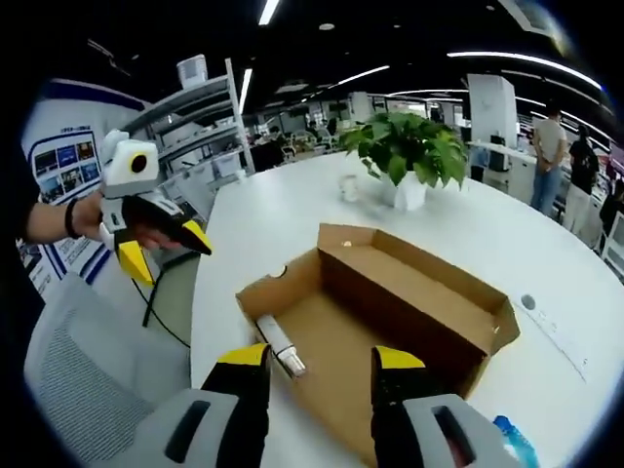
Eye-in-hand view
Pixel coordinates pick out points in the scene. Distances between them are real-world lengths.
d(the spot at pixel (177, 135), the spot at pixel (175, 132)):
0.07 m
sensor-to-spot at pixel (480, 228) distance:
0.45 m
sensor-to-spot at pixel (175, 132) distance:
2.53 m
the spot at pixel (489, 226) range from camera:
0.45 m
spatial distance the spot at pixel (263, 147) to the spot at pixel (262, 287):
2.56 m
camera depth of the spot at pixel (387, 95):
4.62 m
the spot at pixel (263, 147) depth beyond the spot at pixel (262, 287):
2.06 m
